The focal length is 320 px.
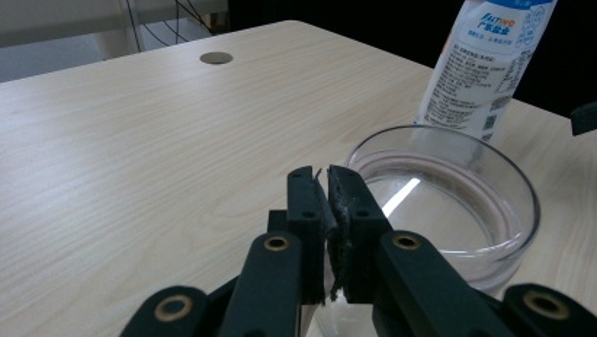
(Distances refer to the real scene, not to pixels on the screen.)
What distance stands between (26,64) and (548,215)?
7.468ft

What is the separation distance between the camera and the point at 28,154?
28.3 centimetres

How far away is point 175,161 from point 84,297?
0.433ft

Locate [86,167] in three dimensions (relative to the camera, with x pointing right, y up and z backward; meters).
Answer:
(-0.187, 0.001, -0.275)

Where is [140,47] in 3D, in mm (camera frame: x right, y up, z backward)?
(-747, 572, -1477)

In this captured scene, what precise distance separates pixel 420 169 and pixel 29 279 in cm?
24.4

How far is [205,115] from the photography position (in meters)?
0.353

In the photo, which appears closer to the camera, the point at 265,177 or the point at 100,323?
the point at 100,323

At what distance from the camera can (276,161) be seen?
0.300 m

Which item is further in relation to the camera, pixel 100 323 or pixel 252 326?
pixel 100 323

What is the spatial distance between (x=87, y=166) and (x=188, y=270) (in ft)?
0.493

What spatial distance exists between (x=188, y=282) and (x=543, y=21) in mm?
303

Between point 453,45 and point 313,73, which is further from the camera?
point 313,73

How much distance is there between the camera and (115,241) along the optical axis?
8.65 inches

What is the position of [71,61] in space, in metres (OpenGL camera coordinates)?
(-1.303, 0.614, -1.792)

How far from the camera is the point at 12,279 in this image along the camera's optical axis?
19.4cm

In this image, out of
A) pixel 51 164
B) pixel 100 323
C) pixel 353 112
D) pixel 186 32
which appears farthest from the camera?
pixel 186 32

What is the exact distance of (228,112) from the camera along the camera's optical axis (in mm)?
362

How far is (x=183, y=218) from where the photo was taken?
240 millimetres

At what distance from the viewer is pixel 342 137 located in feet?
1.117

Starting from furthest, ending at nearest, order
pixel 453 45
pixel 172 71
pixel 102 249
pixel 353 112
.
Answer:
1. pixel 172 71
2. pixel 353 112
3. pixel 453 45
4. pixel 102 249

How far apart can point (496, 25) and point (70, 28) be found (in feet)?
5.330

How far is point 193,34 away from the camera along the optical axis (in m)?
1.711
